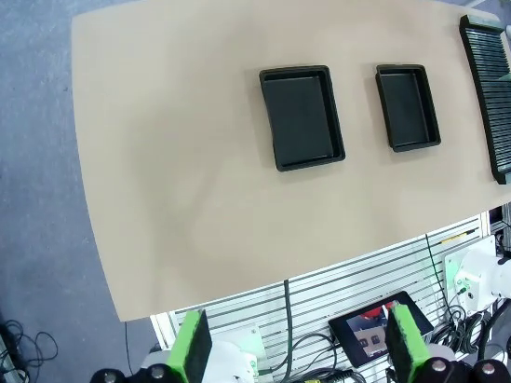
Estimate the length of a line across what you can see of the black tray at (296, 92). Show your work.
Real size ≈ 13.0 cm
Edge pixels: (269, 121), (335, 109)
Apparent size = sqrt((335 - 269)^2 + (121 - 109)^2) = 67 px
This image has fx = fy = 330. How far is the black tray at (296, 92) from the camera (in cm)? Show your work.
Depth = focal length * real size / apparent size = 330 * 13.0 / 67 = 64.0 cm
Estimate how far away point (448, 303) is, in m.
0.942
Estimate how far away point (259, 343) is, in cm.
76.1
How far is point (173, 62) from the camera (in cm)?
54.3
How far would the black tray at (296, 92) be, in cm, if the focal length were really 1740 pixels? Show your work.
Depth = focal length * real size / apparent size = 1740 * 13.0 / 67 = 337.6 cm
